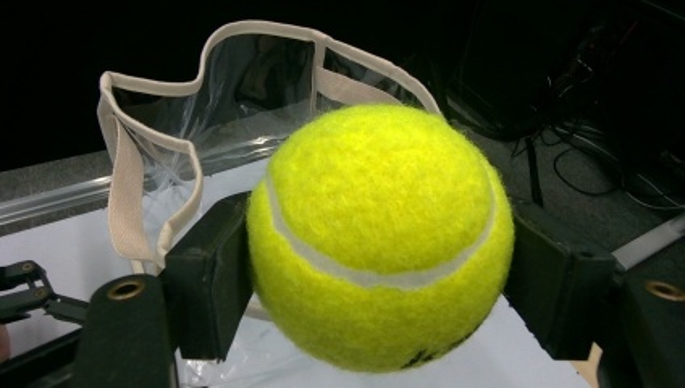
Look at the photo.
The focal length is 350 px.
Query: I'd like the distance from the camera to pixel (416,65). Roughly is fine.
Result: About 141 centimeters from the camera.
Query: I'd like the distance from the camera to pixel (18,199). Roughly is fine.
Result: About 113 centimeters from the camera.
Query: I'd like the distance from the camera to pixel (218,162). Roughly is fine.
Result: About 45 centimeters from the camera.
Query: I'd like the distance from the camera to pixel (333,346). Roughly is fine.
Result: About 7 centimeters from the camera.
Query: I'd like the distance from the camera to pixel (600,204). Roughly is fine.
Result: About 141 centimeters from the camera.
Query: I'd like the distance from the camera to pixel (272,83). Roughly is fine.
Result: About 37 centimeters from the camera.
